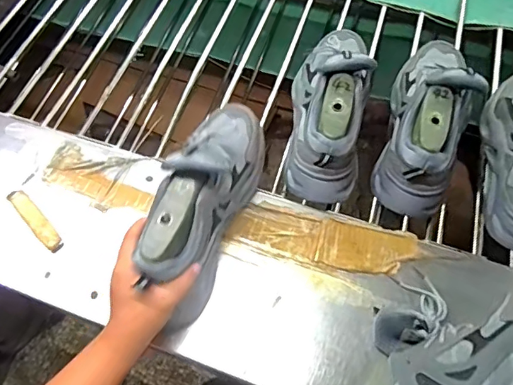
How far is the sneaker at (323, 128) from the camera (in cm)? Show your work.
Opposite edges: (341, 29), (312, 203)
True size parallel to the image plane: about 26.6 cm
Apparent size = sqrt((341 - 312)^2 + (203 - 29)^2) = 176 px
Focal length: about 480 px
Distance = focal length * true size / apparent size = 480 * 26.6 / 176 = 72.5 cm
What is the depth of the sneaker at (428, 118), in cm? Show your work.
Opposite edges: (458, 50), (389, 210)
True size parallel to the image plane: about 25.7 cm
Apparent size = sqrt((458 - 389)^2 + (210 - 50)^2) = 174 px
Distance = focal length * true size / apparent size = 480 * 25.7 / 174 = 70.9 cm
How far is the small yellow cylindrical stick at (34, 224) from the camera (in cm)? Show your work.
Opposite edges: (12, 191), (59, 250)
True size parallel to the image plane: about 10.7 cm
Apparent size = sqrt((59 - 12)^2 + (250 - 191)^2) = 75 px
Distance = focal length * true size / apparent size = 480 * 10.7 / 75 = 68.5 cm
